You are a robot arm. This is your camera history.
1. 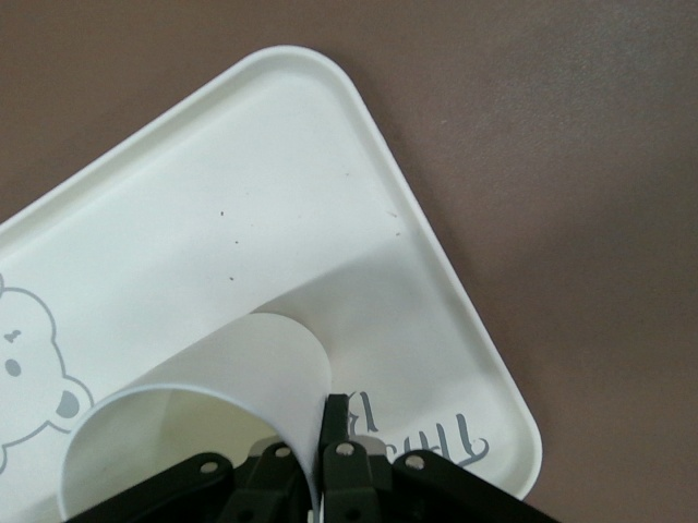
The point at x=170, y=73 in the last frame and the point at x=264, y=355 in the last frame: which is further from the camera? point at x=170, y=73 in the last frame
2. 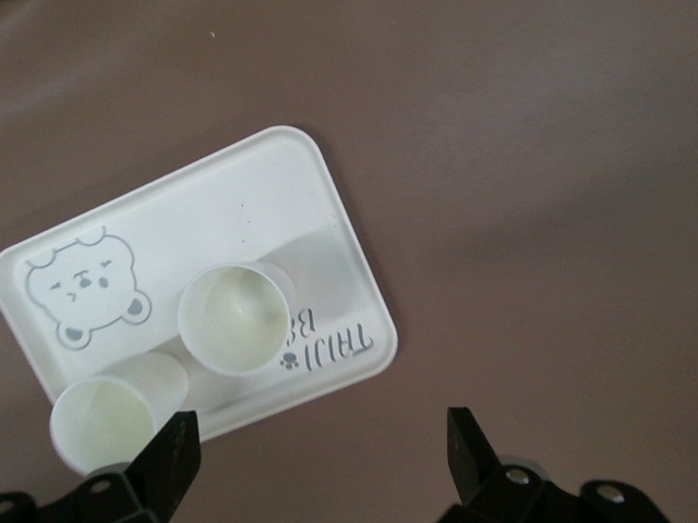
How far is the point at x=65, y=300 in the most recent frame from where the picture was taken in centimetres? 37.2
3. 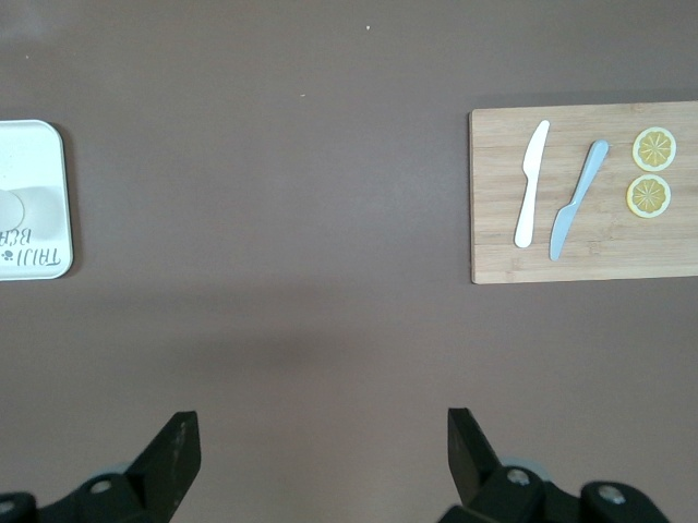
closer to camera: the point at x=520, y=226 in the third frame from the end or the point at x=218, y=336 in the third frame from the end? point at x=218, y=336 in the third frame from the end
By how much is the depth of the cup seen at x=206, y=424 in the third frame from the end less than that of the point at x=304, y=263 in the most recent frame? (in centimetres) 42.9
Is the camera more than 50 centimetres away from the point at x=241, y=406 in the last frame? Yes
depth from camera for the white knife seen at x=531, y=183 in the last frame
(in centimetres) 57.1
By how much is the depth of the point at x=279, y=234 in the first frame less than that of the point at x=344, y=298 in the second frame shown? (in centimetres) 17.2
